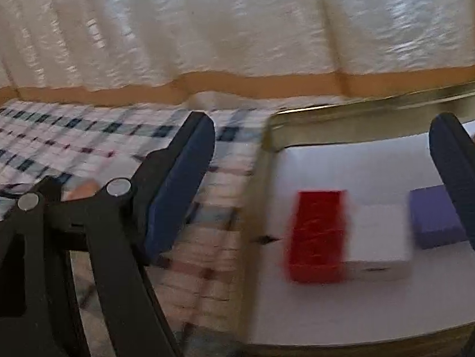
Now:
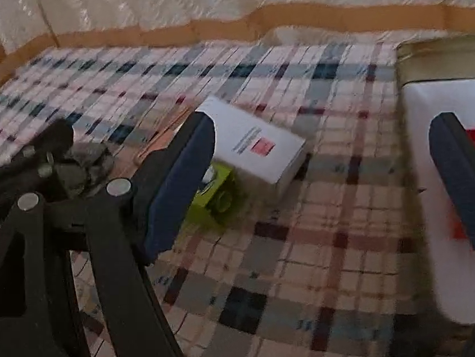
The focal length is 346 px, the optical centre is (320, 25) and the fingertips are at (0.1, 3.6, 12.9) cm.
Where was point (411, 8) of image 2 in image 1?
[305, 77]
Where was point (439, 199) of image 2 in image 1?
[289, 248]
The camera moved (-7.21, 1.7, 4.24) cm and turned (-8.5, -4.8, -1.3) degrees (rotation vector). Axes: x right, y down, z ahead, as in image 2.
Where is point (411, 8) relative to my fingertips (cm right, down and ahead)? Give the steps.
In image 1: (305, 77)
Lens distortion: small
Without the rotation = (305, 77) rotated by (8.5, 4.8, 1.3) degrees = (333, 25)
Parallax in x = 333 - 411 = -78 px
Pixels from centre = 333 - 320 = 13 px
Depth = (focal length * move right - pixels from centre * move ahead) / parallax = (346 * (-7.21) - 13 * 4.24) / (-78) = (-2494.66 - 55.12) / (-78) = -2549.78 / (-78) = 32.7 cm
Right of the camera ~ 8.8 cm
Down from the camera ~ -1.6 cm
Offset = (right, down, depth) - fingertips = (8.8, -1.6, 32.7) - (0.1, 3.6, 12.9) = (8.7, -5.2, 19.8) cm
Is that point where the fingertips would close? no
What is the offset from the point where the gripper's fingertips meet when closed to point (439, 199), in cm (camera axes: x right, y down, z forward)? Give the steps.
In image 1: (289, 248)
Lens distortion: too large to triangulate
Depth by eye ~ 16.8 cm
Right of the camera ~ 6.7 cm
Down from the camera ~ 9.7 cm
Offset = (right, down, depth) - fingertips = (6.7, 9.7, 16.8) - (0.1, 3.6, 12.9) = (6.6, 6.1, 3.9) cm
Is that point where the fingertips would close? no
